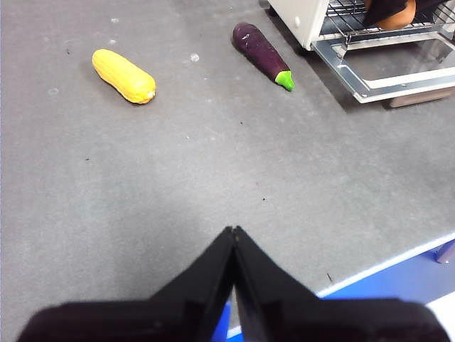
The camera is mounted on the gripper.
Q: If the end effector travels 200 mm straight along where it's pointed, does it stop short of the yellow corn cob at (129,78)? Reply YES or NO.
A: YES
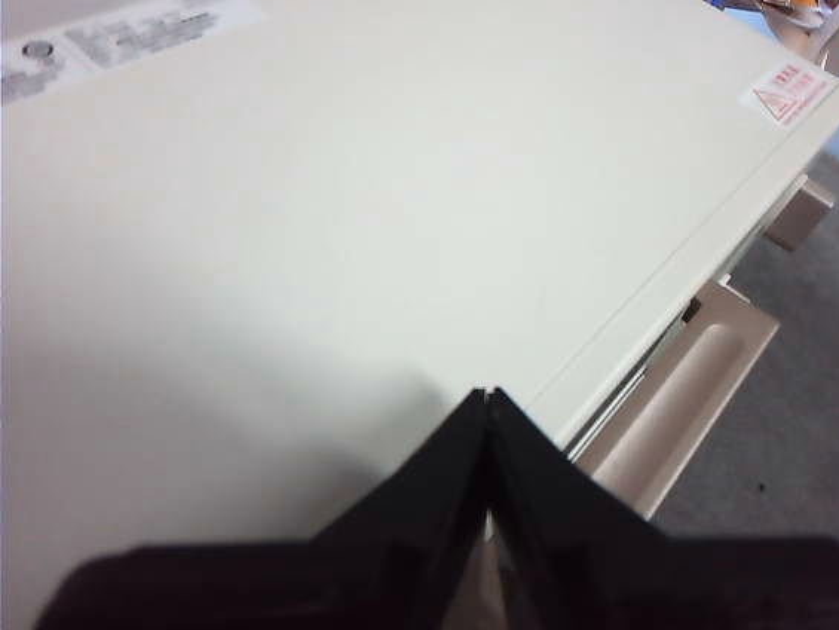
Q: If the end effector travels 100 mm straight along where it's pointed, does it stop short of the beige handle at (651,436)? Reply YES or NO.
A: NO
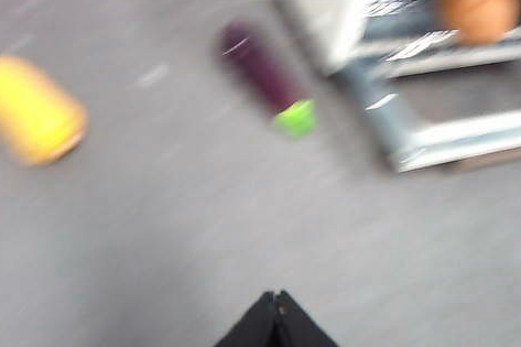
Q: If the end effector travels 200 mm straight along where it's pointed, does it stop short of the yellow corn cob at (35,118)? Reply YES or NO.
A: YES
